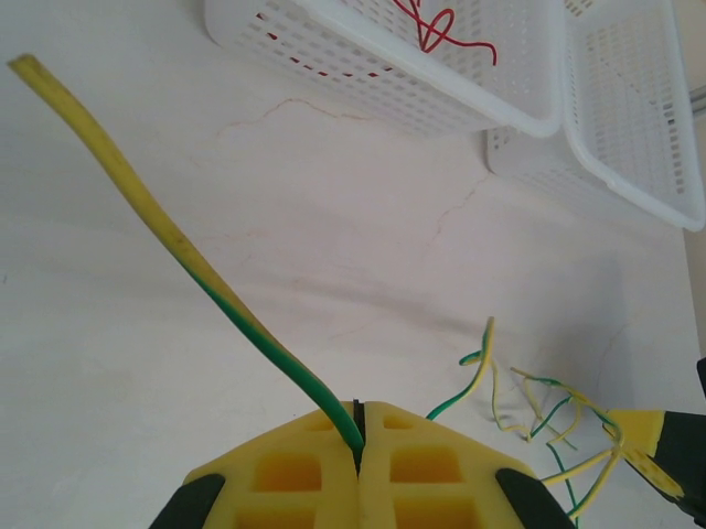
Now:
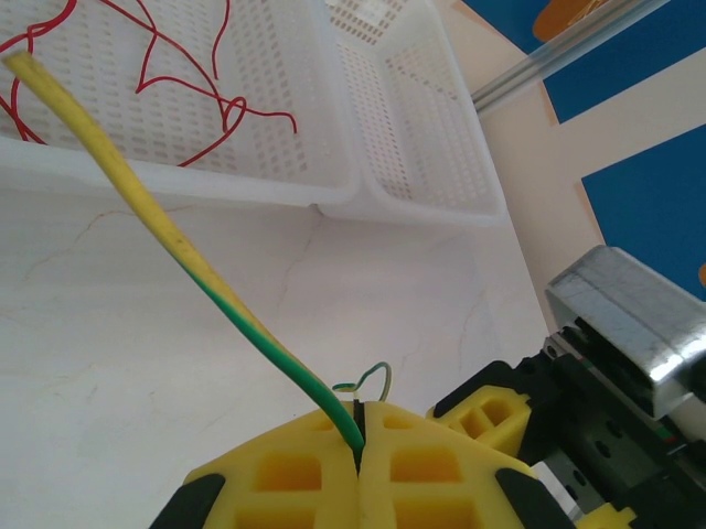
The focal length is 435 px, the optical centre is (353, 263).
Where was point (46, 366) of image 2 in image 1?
[215, 220]
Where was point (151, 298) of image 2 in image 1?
[316, 192]
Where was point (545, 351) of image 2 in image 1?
moved
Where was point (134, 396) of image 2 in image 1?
[280, 278]
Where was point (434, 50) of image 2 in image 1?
[651, 26]
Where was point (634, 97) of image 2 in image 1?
out of view
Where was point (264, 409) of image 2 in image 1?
[393, 342]
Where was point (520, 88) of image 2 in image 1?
out of view
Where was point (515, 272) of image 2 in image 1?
[678, 306]
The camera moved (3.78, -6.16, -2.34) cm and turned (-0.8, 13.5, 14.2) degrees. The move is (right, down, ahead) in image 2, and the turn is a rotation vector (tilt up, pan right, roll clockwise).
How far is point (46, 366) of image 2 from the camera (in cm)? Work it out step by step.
Match in image 1: (215, 220)
Lens distortion: small
Without the rotation = (215, 220) rotated by (0.8, -13.5, -14.2) degrees = (83, 262)
Disparity in y = 262 − 366 = -104 px
Pixels from centre = 262 − 263 = -1 px
Depth = (focal length × move down − pixels from centre × move ahead) / disparity = (435 × (-6.16) − (-1) × (-2.34)) / (-104) = (-2679.6 − 2.34) / (-104) = -2681.94 / (-104) = 25.8 cm
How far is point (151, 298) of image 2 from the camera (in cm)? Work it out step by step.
Match in image 1: (316, 192)
Lens distortion: small
Without the rotation = (316, 192) rotated by (0.8, -13.5, -14.2) degrees = (191, 207)
Disparity in y = 207 − 298 = -91 px
Pixels from centre = 207 − 263 = -56 px
Depth = (focal length × move down − pixels from centre × move ahead) / disparity = (435 × (-6.16) − (-56) × (-2.34)) / (-91) = (-2679.6 − 131.04) / (-91) = -2810.64 / (-91) = 30.9 cm
